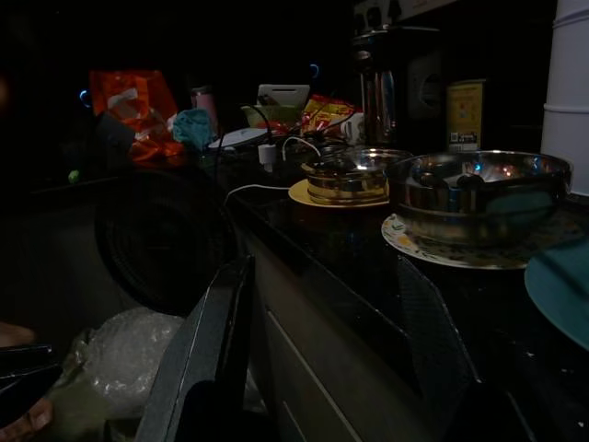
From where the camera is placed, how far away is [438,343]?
0.078m

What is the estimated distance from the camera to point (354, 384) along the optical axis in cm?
39.8

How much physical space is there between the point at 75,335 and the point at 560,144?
118.3cm

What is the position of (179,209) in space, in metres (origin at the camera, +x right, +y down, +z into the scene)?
(-0.246, -0.001, 0.798)

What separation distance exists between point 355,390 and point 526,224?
240 mm

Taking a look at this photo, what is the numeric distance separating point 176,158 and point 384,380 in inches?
39.88

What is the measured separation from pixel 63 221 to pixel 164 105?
0.495m

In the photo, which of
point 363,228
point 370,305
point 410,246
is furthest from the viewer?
point 363,228

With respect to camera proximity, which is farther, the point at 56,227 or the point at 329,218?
the point at 56,227

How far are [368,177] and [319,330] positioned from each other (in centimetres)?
20.9

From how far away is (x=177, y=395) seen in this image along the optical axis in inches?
2.47

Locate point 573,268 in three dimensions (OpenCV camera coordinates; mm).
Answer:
(213, 45, 282)

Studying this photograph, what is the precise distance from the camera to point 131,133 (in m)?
1.043

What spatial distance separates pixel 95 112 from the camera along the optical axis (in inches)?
45.71

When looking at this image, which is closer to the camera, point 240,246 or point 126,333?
point 240,246

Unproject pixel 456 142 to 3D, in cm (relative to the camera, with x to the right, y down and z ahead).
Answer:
(32.6, -13.5, 75.0)

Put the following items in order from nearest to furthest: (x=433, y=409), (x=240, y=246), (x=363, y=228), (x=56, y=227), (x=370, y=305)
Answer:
(x=433, y=409), (x=370, y=305), (x=363, y=228), (x=240, y=246), (x=56, y=227)

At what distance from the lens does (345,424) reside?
450 mm

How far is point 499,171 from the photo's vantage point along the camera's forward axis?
40.6cm

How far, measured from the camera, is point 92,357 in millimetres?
897

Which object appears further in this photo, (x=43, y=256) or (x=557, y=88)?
(x=43, y=256)

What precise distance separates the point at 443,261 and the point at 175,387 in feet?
1.015

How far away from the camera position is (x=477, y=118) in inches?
28.29
